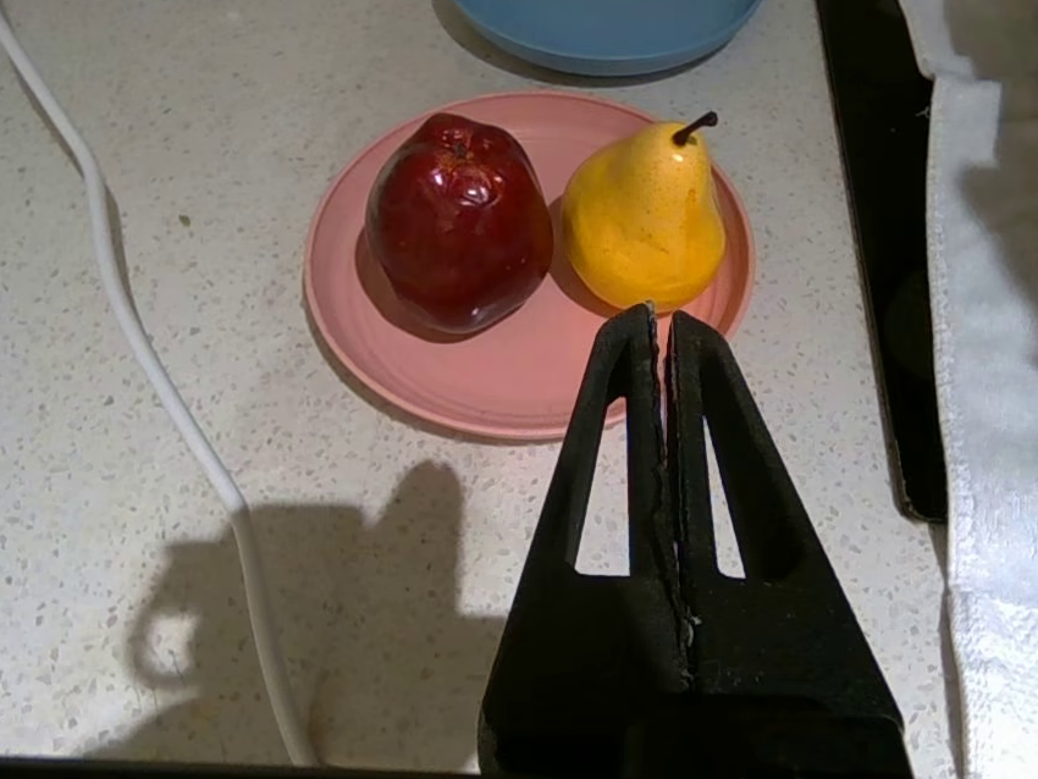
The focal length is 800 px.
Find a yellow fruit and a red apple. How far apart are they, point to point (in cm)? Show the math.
Yellow fruit: pixel (639, 205), depth ~ 30.8 cm
Red apple: pixel (459, 238), depth ~ 29.2 cm
Offset across the image ~ 6.9 cm
Depth offset = 30.8 - 29.2 = 1.6 cm
Straight-line distance = sqrt(offset across the image**2 + depth offset**2) = sqrt(6.9**2 + 1.6**2) = 7.1 cm
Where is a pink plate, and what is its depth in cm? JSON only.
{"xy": [492, 382], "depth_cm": 33.8}
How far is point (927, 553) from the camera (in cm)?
31.2
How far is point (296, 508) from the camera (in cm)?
31.0
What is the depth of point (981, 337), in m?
0.360
